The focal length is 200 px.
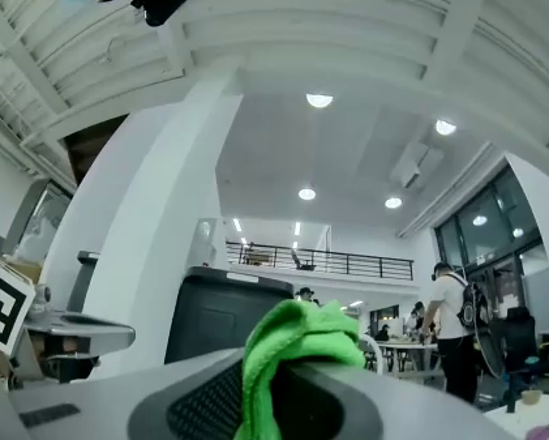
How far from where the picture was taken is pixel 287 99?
150.23 inches

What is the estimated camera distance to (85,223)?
0.990m

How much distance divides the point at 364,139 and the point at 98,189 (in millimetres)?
4805

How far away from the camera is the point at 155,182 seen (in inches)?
25.23

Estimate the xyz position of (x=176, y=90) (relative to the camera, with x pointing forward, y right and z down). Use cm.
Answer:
(129.6, -70.9, -99.9)

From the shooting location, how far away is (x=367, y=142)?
431.1 centimetres

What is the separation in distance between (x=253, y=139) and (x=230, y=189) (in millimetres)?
1804

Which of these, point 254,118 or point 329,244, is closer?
point 254,118

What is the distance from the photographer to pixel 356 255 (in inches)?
226.16

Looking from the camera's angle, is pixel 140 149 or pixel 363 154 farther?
pixel 363 154

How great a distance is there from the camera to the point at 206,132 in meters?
0.847

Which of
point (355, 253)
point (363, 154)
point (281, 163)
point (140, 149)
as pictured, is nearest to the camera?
point (140, 149)

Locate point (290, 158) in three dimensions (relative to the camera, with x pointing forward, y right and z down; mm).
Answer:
(5006, 398, -1562)

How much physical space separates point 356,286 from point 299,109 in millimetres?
4805

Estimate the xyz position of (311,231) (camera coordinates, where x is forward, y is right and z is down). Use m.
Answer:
(6.530, 1.217, 0.375)

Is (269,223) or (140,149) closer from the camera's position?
(140,149)

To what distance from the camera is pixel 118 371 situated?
0.331 metres

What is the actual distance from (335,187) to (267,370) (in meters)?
5.794

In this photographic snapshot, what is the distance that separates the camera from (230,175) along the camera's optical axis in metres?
5.590

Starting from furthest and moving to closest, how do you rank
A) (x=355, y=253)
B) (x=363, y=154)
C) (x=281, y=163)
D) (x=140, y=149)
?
(x=355, y=253), (x=281, y=163), (x=363, y=154), (x=140, y=149)

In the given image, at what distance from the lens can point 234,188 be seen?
19.250 ft

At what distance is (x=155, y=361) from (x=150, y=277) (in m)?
0.306

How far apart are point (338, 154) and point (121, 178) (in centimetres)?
453.8
